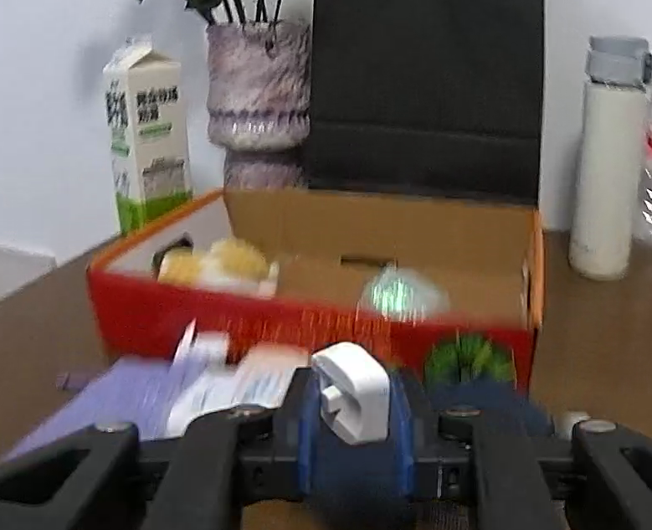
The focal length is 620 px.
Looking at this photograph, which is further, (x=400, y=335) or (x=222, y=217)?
(x=222, y=217)

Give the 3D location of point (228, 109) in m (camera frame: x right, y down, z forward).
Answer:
(-0.112, -0.177, 0.691)

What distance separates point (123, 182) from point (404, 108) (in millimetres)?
330

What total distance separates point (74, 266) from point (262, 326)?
0.327 metres

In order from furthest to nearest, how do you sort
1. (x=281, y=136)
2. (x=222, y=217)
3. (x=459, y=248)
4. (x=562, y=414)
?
(x=281, y=136)
(x=222, y=217)
(x=459, y=248)
(x=562, y=414)

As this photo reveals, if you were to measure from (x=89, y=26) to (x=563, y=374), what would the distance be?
83.3 cm

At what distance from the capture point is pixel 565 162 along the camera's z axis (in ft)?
2.260

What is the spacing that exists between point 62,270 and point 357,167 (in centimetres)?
34.1

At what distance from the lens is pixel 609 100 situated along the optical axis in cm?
51.3

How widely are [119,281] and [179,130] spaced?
297 millimetres

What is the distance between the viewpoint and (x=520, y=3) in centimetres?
54.1

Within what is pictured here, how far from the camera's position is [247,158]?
719mm

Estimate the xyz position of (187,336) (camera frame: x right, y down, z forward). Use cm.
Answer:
(-9.6, 5.0, 42.4)

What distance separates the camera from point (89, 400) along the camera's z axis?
1.308 feet

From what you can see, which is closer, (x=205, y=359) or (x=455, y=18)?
(x=205, y=359)

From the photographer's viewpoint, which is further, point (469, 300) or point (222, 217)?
point (222, 217)

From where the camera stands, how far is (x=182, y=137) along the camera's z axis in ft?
2.261

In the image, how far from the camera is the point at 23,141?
1.010 meters

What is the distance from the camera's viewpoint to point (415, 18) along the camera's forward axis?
595 millimetres

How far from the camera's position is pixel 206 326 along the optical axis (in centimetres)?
42.8

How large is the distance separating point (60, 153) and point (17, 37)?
22.5cm

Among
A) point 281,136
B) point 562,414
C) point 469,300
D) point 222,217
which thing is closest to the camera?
point 562,414

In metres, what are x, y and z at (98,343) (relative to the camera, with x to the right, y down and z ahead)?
(-0.186, 0.065, 0.483)
